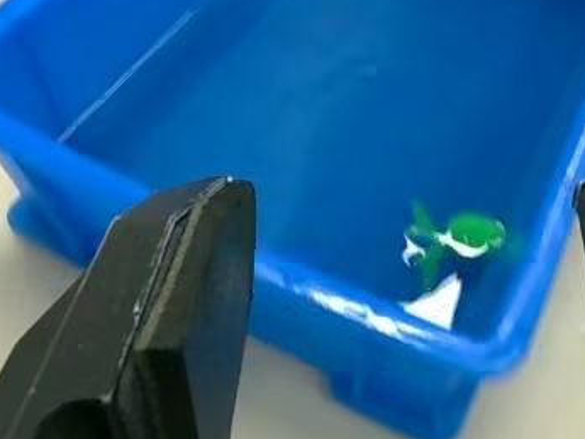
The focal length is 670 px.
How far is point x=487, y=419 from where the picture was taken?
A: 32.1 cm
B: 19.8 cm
B: 19.8 cm
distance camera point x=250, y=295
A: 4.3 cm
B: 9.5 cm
B: 9.5 cm
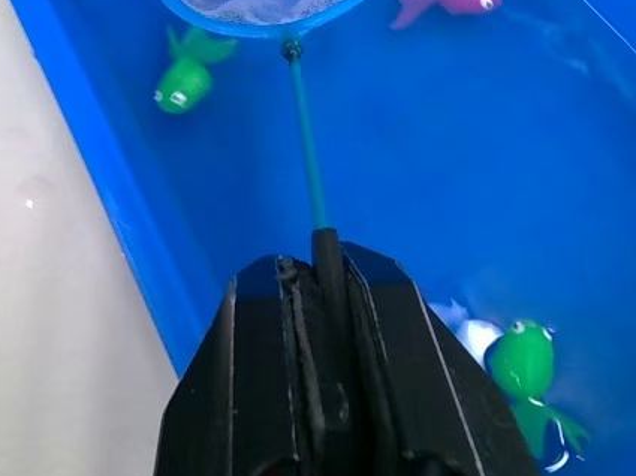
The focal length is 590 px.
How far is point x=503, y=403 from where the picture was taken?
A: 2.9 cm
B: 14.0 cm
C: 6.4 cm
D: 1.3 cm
C: 6.4 cm
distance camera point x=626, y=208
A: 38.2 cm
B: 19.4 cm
B: 19.4 cm
